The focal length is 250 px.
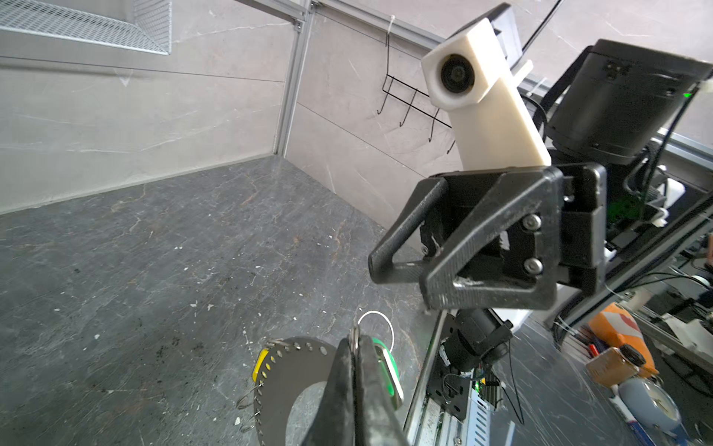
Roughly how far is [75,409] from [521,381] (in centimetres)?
71.6

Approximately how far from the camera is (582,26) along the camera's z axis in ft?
1.63

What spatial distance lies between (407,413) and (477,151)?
417 mm

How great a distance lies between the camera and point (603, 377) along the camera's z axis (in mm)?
584

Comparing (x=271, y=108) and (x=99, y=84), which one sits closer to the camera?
(x=99, y=84)

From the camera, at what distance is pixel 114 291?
1.264ft

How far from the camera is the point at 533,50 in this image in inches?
21.35

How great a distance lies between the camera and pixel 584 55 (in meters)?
0.17

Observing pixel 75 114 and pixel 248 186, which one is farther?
pixel 248 186

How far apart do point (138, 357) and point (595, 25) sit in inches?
36.92

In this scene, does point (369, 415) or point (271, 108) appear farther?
point (271, 108)

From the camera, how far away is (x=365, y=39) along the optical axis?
27.71 inches

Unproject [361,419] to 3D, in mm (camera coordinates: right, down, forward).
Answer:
(1, 47, 61)

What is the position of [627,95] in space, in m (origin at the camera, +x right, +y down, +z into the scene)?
(0.160, -0.063, 0.146)

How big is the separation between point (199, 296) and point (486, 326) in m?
0.49

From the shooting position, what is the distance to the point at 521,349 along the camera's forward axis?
23.42 inches

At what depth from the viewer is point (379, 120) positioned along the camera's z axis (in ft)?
2.49
